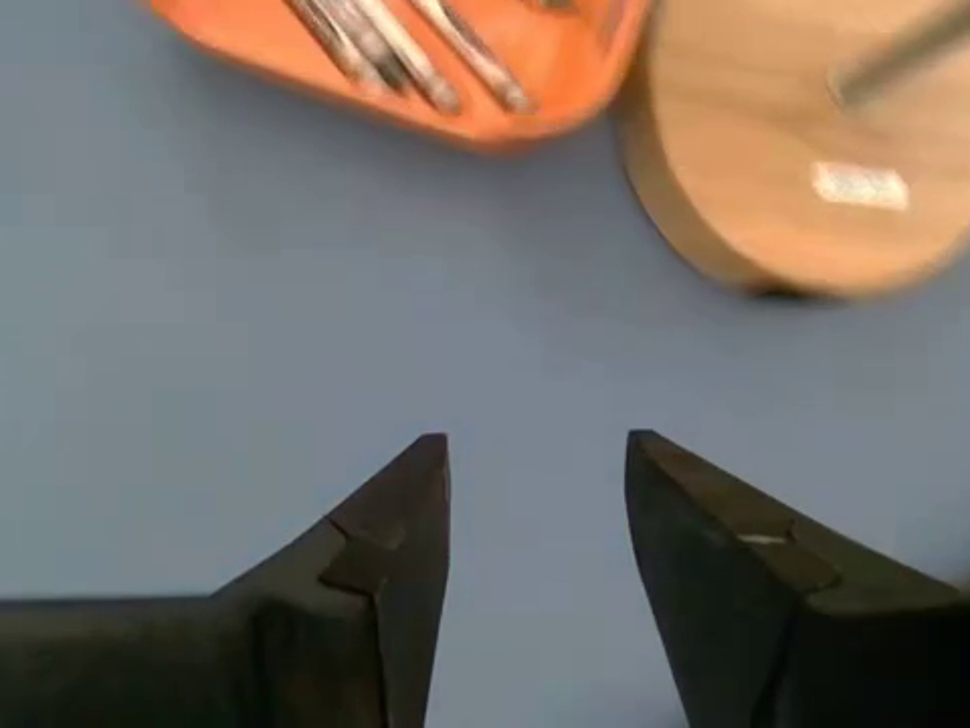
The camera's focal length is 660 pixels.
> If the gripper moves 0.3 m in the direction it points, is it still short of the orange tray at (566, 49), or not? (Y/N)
N
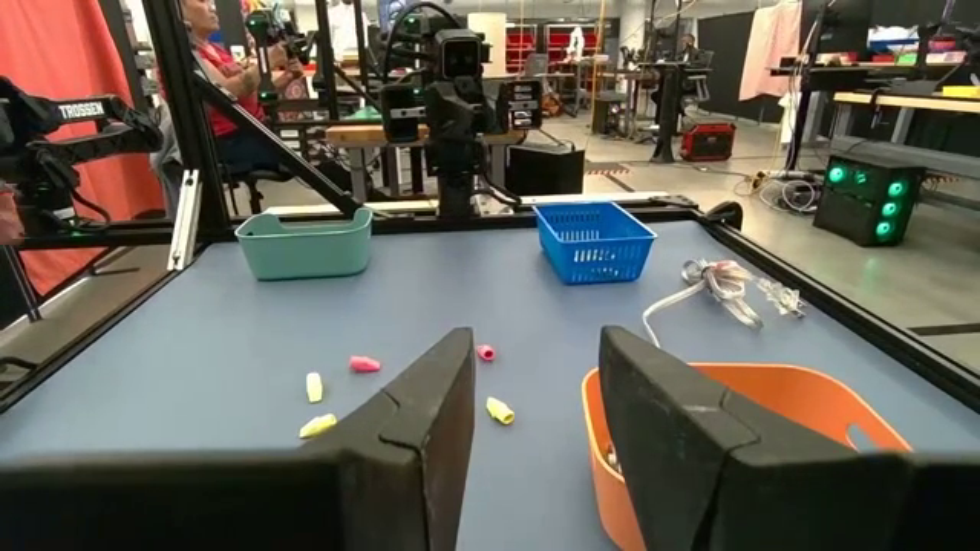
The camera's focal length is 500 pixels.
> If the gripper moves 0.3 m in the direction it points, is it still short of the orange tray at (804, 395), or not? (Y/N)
N
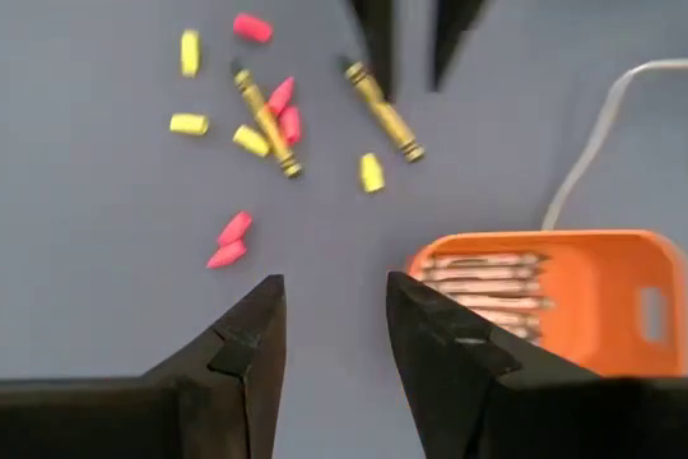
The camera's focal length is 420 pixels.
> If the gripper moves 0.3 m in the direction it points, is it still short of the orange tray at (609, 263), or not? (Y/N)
N
